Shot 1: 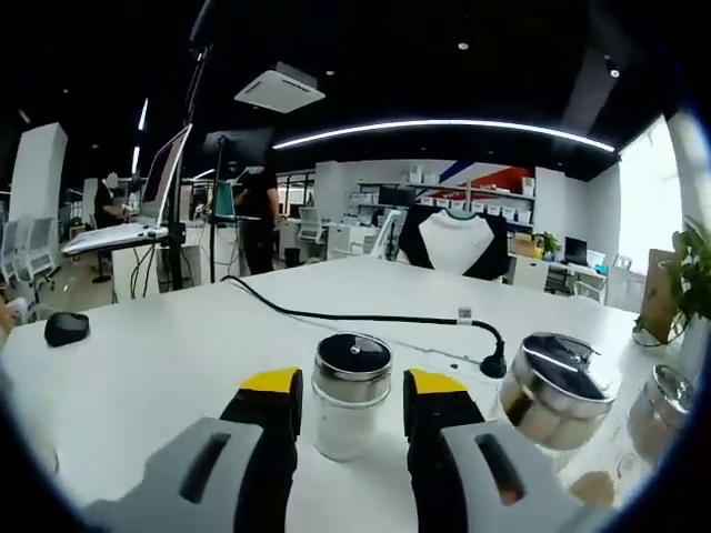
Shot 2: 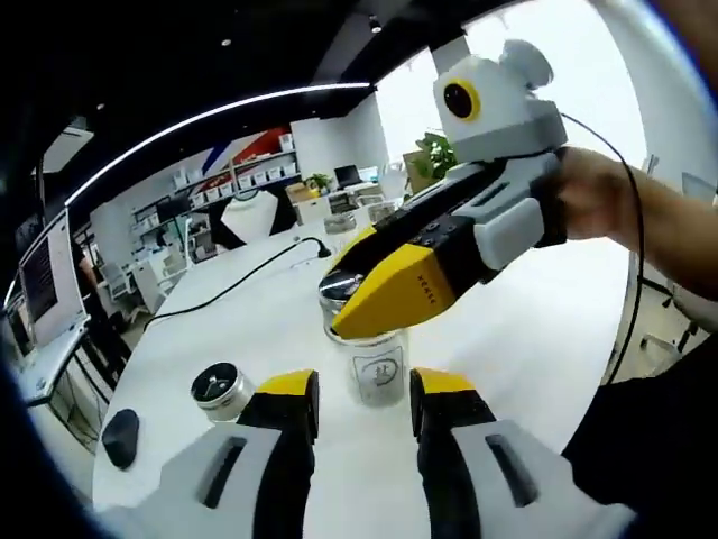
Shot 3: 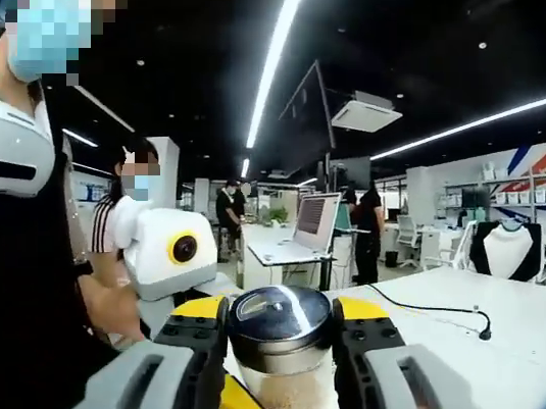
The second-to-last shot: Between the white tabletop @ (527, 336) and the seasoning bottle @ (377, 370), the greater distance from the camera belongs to the white tabletop.
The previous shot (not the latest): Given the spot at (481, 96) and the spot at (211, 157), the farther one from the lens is the spot at (211, 157).
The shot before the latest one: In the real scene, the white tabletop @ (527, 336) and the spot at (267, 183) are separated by five hundred twelve centimetres, point to point.
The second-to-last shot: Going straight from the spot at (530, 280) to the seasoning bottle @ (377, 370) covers thirty-one centimetres.
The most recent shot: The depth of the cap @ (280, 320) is nine centimetres.
